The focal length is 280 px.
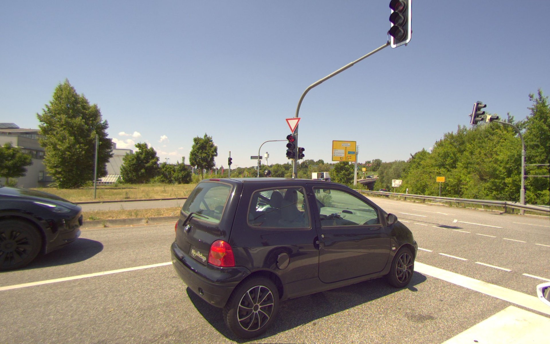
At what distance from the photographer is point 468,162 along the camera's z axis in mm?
36812

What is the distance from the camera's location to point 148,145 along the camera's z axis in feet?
138

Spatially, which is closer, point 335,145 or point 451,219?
point 451,219

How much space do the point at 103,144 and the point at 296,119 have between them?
61.1 ft

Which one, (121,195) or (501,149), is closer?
(121,195)

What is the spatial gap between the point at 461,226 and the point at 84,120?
26.2 m

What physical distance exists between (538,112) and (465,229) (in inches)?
954

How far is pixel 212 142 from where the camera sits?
1842 inches

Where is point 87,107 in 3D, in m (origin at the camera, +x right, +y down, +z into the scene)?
(-15.50, -5.28, 23.10)

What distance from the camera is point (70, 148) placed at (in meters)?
21.3

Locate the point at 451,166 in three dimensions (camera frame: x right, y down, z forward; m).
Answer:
(24.21, -1.02, 39.29)

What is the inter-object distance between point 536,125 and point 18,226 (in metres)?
33.3

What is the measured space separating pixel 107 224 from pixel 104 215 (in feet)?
1.90

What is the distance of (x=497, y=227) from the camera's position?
9.82 metres

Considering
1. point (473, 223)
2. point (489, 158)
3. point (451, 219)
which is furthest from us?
point (489, 158)

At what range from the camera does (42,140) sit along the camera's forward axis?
74.3 feet

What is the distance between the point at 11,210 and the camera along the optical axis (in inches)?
157

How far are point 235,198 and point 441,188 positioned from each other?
40554 mm

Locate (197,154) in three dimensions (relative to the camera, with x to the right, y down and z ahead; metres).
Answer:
(-12.76, -2.95, 45.44)

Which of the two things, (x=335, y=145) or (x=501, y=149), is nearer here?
(x=501, y=149)

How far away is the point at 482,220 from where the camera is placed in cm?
1192

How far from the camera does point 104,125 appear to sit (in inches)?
949

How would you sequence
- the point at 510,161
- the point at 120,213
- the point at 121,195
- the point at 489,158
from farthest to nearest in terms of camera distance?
the point at 489,158 > the point at 510,161 > the point at 121,195 > the point at 120,213
